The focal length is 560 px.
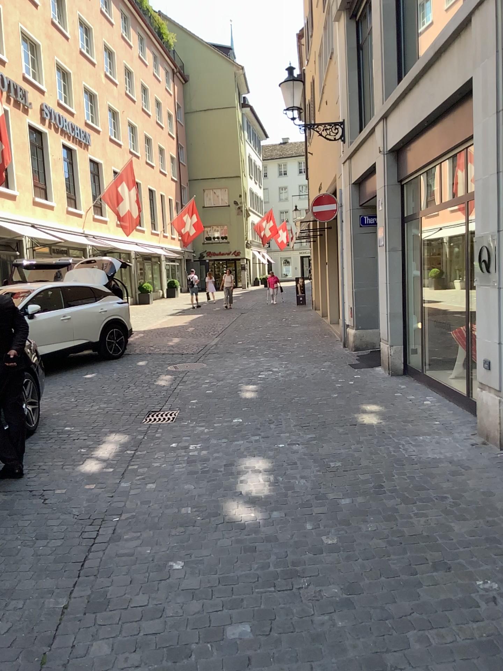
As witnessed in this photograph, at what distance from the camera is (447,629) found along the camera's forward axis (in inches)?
94.2

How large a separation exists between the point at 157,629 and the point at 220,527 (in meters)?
1.02

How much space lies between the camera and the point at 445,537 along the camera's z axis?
3.18m

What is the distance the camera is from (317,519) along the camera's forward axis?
140 inches

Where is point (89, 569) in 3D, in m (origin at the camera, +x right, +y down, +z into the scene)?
(-0.91, 1.31, 3.12)

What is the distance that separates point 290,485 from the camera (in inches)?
163

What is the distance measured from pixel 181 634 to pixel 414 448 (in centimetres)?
280

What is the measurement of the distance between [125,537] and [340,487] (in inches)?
60.3

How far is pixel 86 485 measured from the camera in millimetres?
4352

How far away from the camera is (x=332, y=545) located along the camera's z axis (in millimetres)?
3191

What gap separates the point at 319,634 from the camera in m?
2.43

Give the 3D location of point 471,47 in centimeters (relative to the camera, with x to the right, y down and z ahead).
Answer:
(178, -233, 455)

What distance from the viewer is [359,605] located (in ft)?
8.56

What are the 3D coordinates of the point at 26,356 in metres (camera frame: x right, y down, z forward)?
(-2.00, 0.20, 4.95)

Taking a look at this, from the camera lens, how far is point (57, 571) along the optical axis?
3.11m
